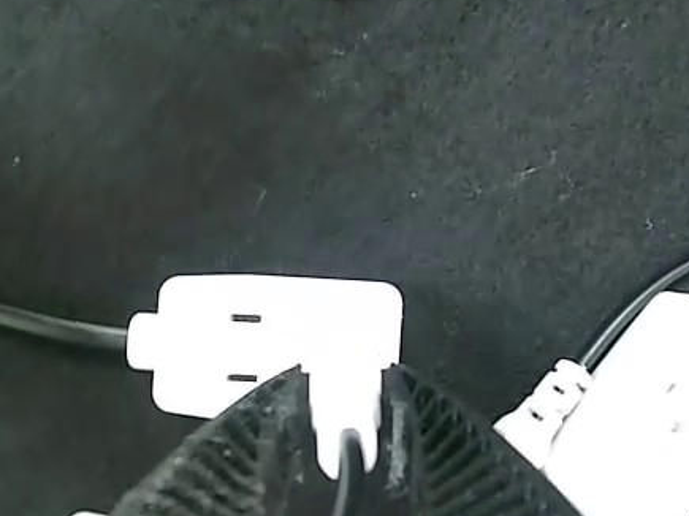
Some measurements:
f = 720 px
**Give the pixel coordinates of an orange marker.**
not visible

**Pixel (319, 193) is how far from the camera?**
approx. 16.0 cm

**Tell me how far into the scene pixel (564, 298) sits, measured from the camera.**
approx. 15.6 cm

**At which pixel can you see the black counter, and how far away, in centimetres?**
(532, 83), 15.6 cm

